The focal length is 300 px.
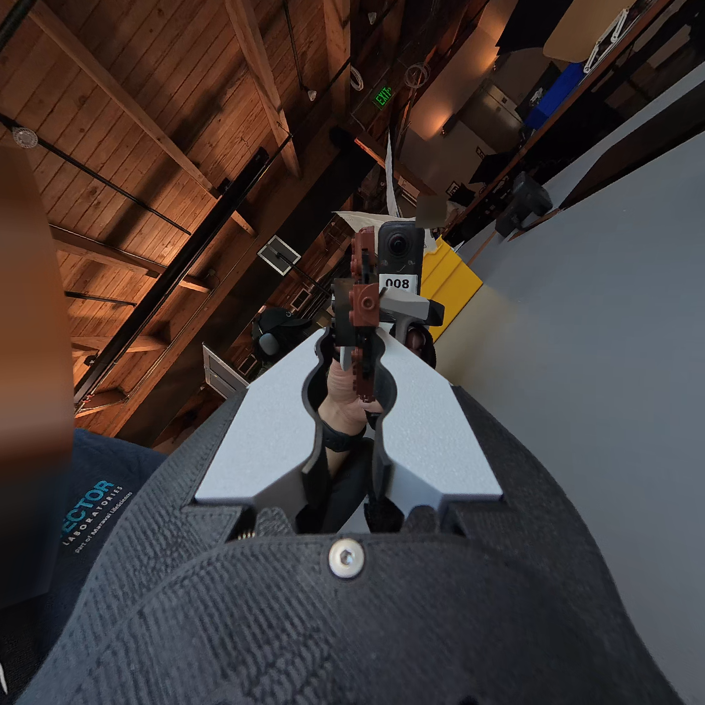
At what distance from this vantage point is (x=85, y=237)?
291.8 cm

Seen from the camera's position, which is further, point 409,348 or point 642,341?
point 409,348

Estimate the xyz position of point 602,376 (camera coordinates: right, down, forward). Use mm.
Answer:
(130, 12, 153)

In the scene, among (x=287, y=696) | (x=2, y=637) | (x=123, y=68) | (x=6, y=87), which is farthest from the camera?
(x=123, y=68)

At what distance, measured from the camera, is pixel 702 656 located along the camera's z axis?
0.072m

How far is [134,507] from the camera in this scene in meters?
0.062

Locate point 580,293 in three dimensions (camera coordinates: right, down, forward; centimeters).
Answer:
(17.1, -4.4, 22.2)

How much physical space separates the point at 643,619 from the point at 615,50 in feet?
6.614

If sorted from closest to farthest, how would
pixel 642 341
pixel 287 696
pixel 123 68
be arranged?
1. pixel 287 696
2. pixel 642 341
3. pixel 123 68

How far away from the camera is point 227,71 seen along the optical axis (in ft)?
9.761

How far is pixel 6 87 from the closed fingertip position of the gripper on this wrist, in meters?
3.169

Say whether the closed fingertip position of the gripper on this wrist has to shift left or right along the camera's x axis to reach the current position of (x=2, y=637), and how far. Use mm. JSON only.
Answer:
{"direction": "left", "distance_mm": 262}

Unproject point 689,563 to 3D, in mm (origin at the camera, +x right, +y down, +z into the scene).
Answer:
(96, 60, 84)

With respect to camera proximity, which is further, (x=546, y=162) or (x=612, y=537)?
(x=546, y=162)

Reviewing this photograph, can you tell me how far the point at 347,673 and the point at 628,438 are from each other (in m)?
0.141

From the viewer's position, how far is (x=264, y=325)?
47.19 inches

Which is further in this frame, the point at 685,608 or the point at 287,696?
the point at 685,608

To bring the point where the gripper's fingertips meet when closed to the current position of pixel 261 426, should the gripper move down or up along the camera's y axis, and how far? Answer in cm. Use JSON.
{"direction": "down", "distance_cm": 3.3}

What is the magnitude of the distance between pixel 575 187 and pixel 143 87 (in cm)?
349.3

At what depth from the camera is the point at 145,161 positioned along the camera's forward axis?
290.8 cm

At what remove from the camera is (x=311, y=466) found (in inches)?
2.78

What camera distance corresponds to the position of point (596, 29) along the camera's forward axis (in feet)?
4.486

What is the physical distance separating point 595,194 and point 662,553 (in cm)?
38.5

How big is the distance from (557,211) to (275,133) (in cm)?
493.8

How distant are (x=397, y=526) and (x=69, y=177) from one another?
142.75 inches

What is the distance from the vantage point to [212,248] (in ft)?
15.790

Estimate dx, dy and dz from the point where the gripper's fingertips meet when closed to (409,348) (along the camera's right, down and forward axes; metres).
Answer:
(0.046, 0.010, 0.079)
